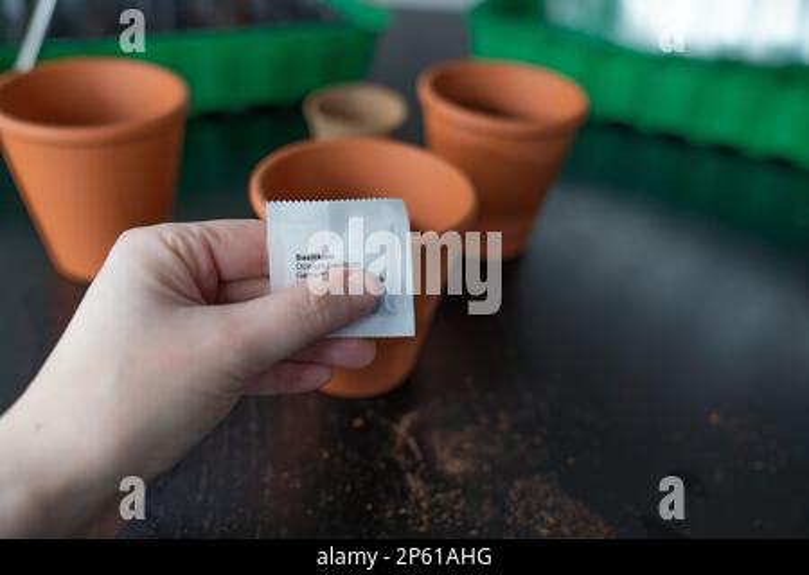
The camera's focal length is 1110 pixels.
(1) Which of the white paper packet seen at x=347, y=247 and the clay flower pot seen at x=373, y=180 is the camera farther from?
Solution: Farther: the clay flower pot
(2) is the clay flower pot seen at x=373, y=180 thinner than 50 millimeters across
Answer yes or no.
Solution: No.
(3) Can you estimate how wide the white paper packet seen at x=347, y=247 actually is, in mm?
Solution: I'd say 57 millimeters.
